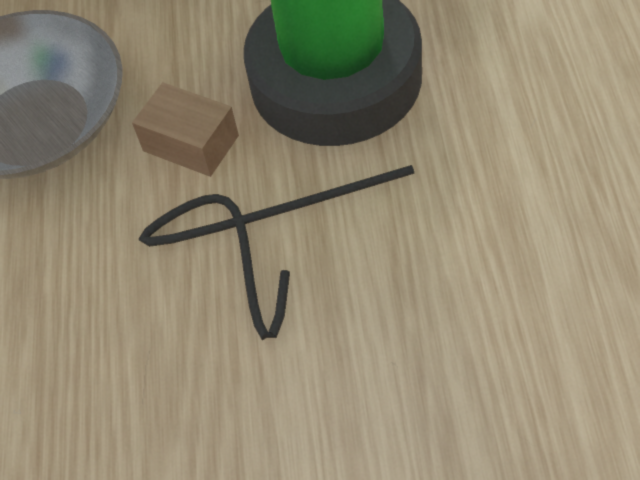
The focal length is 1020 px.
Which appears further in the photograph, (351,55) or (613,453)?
(351,55)

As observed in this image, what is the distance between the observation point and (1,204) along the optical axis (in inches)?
21.97

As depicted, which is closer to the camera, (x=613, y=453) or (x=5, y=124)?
(x=613, y=453)

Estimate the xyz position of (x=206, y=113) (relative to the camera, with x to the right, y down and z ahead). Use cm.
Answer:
(-6.1, -6.8, 54.7)

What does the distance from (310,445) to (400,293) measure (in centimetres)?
9.0

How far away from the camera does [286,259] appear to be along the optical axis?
20.54 inches

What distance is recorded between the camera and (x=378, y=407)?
47.3 centimetres

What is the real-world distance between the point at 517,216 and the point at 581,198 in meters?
0.035

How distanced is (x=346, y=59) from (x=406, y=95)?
42 millimetres

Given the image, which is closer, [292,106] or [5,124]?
[292,106]

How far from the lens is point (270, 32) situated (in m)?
0.561

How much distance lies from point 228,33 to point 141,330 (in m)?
0.203

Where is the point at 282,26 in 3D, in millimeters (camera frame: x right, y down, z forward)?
(-19, -110, 522)

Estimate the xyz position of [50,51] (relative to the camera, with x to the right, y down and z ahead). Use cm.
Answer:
(-15.9, -11.1, 59.8)

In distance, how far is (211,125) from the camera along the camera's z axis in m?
0.542

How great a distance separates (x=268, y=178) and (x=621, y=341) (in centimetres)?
20.2

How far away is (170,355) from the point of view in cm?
49.8

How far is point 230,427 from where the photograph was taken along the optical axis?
474 millimetres

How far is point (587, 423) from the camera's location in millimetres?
460

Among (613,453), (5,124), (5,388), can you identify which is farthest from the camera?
(5,124)

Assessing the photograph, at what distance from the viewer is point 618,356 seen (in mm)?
476

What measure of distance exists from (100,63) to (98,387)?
0.196 m

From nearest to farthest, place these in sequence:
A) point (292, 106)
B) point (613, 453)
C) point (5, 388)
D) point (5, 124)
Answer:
1. point (613, 453)
2. point (5, 388)
3. point (292, 106)
4. point (5, 124)
